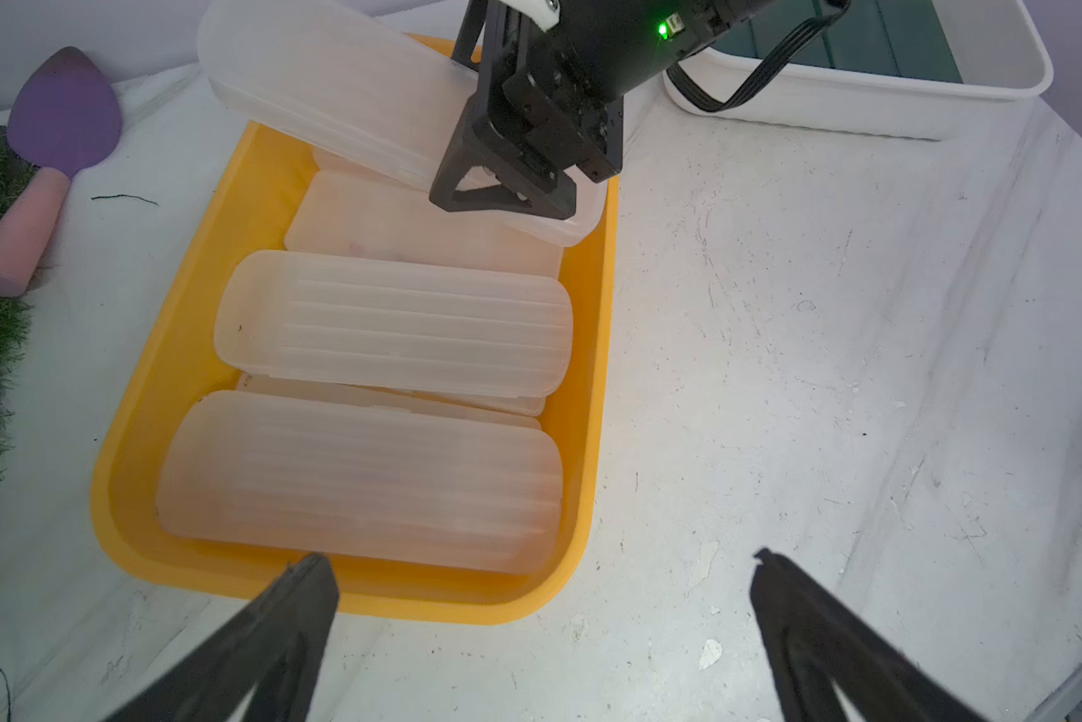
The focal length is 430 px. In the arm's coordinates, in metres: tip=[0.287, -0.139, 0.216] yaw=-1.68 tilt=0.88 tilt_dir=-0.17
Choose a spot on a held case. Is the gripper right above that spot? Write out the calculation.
Held case: pixel (321, 77)
Going straight down, the gripper lands at: (531, 553)
Gap right in the image ≈ -0.119 m
Gap up in the image ≈ 0.217 m
Image right, in the arm's axes = (cos(yaw), sin(yaw)) = (cos(-1.68), sin(-1.68)) = (-0.109, -0.994)
Image up, in the arm's axes = (-sin(yaw), cos(yaw)) = (0.994, -0.109)
Move = gap right × image right + gap up × image up = -0.119 × (-0.109, -0.994) + 0.217 × (0.994, -0.109) = (0.229, 0.095) m
New position = tip + move = (0.287, -0.139) + (0.229, 0.095) = (0.516, -0.044) m
Distance to move = √(0.229² + 0.095²) = 0.248 m
Lined up (within 0.02 m)? 0.248 ≥ 0.02, so no
